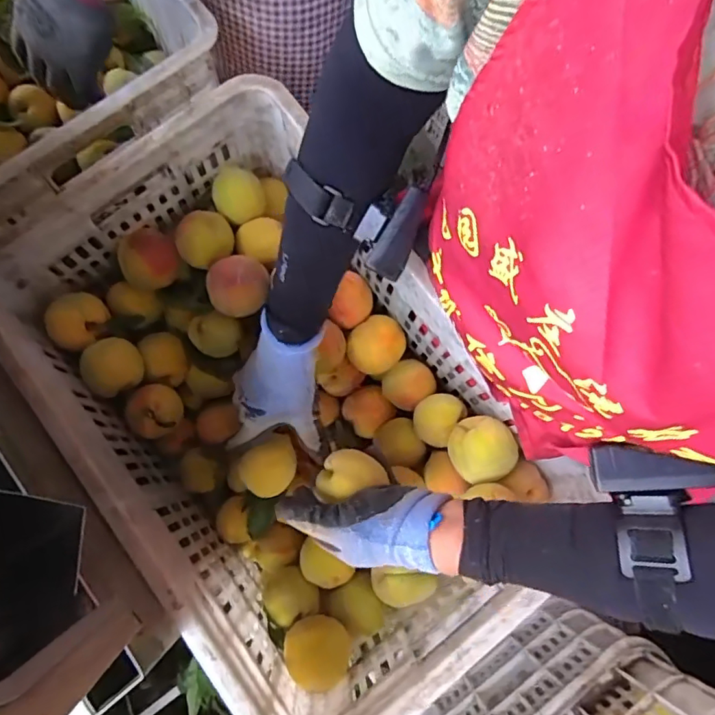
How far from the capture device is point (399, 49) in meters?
0.290

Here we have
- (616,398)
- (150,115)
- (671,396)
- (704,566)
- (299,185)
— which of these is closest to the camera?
(671,396)

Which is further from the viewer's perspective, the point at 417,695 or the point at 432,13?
the point at 417,695

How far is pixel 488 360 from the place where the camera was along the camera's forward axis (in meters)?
0.339

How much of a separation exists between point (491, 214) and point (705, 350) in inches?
4.69

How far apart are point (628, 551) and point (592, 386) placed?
150 millimetres

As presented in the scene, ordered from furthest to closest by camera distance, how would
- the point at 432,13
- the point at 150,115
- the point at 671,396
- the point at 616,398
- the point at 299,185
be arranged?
the point at 150,115
the point at 299,185
the point at 432,13
the point at 616,398
the point at 671,396

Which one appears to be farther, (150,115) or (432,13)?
(150,115)

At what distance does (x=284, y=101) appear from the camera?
0.489 m

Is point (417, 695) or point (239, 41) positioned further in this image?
point (239, 41)

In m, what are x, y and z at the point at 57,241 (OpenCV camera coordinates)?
(-0.292, -0.112, 0.477)

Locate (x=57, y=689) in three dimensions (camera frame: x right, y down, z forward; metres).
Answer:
(-0.133, 0.147, 0.211)

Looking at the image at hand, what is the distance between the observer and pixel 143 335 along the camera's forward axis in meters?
0.573

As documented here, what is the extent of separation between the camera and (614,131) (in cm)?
19.4

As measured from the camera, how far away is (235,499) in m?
0.586

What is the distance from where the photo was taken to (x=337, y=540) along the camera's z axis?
0.402 metres

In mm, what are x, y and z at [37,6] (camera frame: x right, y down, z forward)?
(-308, -335, 475)

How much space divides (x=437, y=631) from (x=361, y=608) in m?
0.097

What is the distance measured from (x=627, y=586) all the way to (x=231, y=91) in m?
0.520

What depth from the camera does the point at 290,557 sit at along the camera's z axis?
1.818 feet

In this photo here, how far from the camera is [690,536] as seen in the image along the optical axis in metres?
0.322

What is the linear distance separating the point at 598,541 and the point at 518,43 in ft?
0.959

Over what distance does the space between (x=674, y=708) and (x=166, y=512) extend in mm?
564
